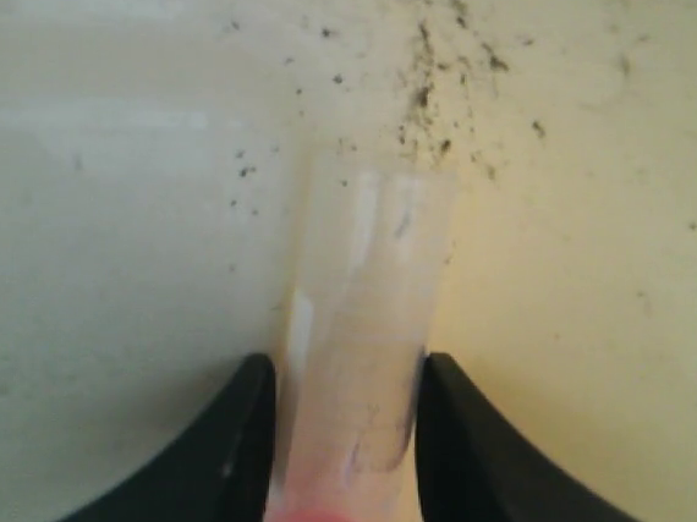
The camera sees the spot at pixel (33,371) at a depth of 10.4 centimeters.
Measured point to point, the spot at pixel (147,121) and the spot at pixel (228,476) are 5.6 centimeters apart.
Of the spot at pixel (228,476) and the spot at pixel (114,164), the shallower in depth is the spot at pixel (228,476).
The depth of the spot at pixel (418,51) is 10.6 centimeters.
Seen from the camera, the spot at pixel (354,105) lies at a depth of 10.6 centimeters.
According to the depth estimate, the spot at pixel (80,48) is 9.1 centimeters from the camera.
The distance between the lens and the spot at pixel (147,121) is 9.7 centimeters.
